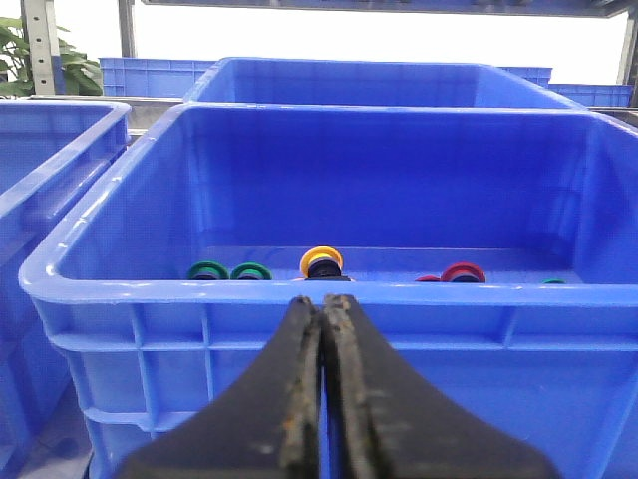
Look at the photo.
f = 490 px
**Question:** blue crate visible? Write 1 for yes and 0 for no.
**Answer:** 1

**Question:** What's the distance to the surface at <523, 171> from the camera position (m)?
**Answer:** That's 0.516 meters.

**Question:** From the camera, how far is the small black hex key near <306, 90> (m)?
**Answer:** There isn't a small black hex key in this view.

